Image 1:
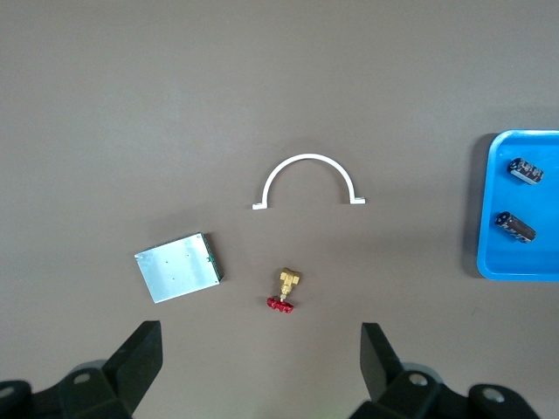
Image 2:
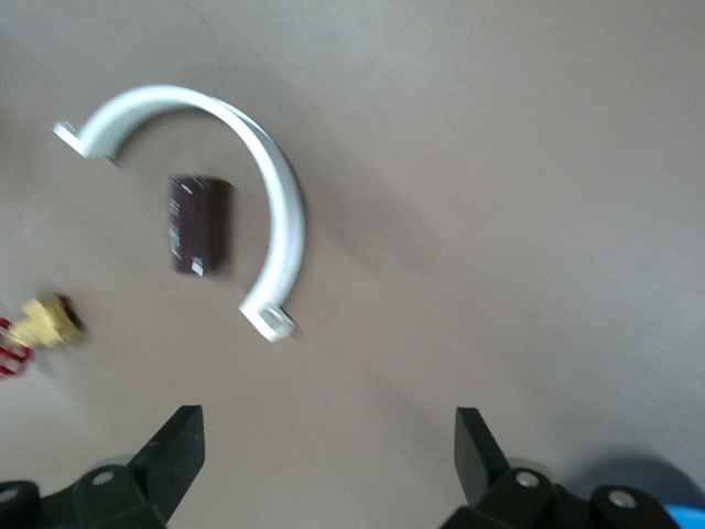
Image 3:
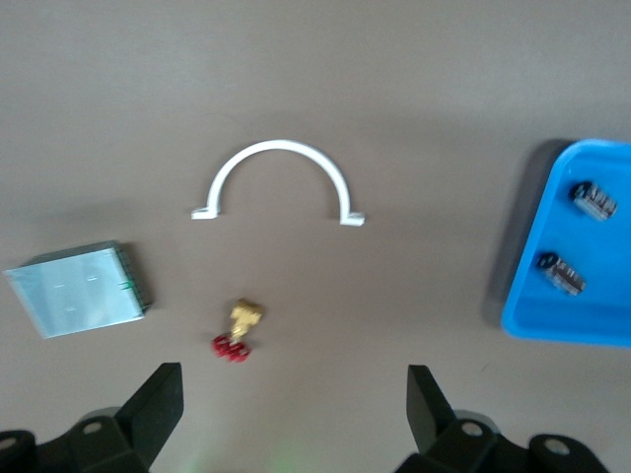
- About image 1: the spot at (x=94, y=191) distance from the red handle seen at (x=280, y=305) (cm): 41
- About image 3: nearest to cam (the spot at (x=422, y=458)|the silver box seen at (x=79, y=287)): spot at (x=422, y=458)
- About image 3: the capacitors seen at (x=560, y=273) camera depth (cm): 48
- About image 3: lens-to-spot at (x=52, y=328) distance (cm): 47
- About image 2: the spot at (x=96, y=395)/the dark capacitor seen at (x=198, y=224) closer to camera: dark capacitor seen at (x=198, y=224)
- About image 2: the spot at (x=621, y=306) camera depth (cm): 23
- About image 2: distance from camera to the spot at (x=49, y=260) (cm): 33
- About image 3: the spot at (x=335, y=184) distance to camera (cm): 46
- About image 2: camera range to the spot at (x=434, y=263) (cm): 25
